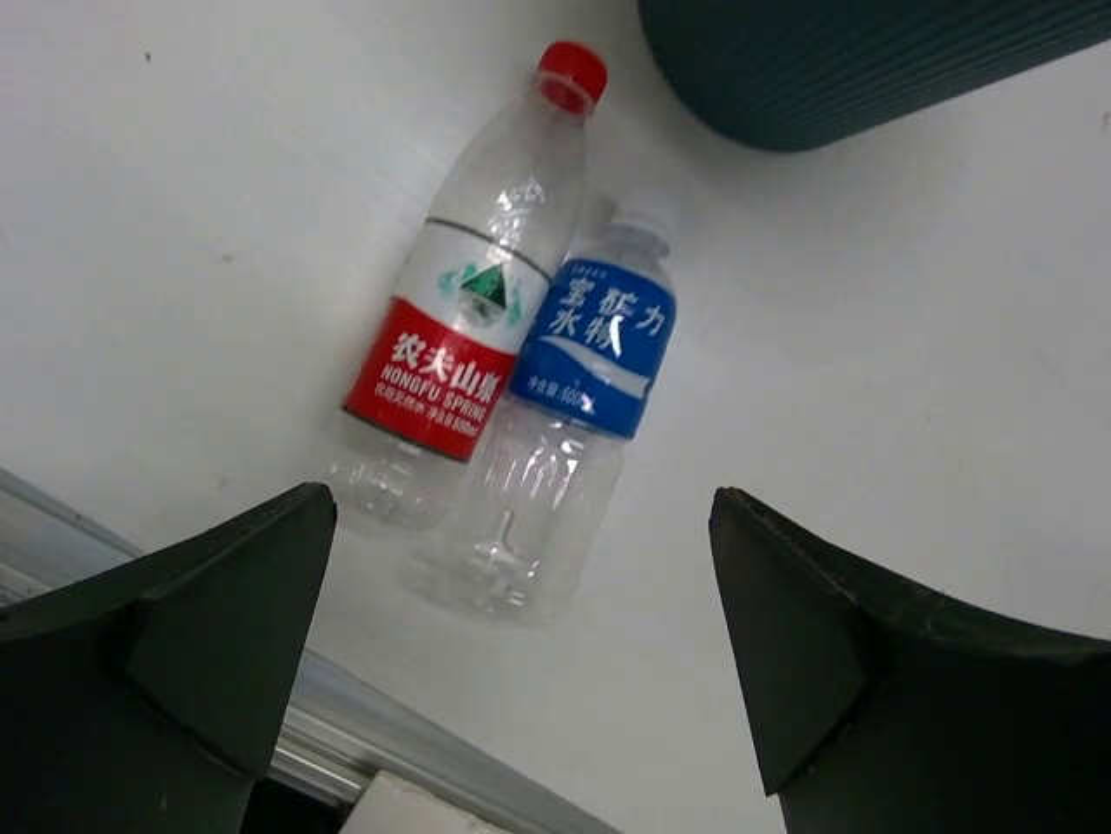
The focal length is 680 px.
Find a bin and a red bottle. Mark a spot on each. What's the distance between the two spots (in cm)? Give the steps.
Bin: pixel (834, 59), depth: about 26.1 cm
Red bottle: pixel (466, 339), depth: about 28.1 cm
Difference across the image: about 17.9 cm
Depth difference = 28.1 - 26.1 = 2.0 cm
Total distance = sqrt(difference across the image^2 + depth difference^2) = sqrt(17.9^2 + 2.0^2) = 18.0 cm
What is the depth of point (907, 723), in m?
0.069
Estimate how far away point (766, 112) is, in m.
0.324
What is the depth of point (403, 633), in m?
0.347
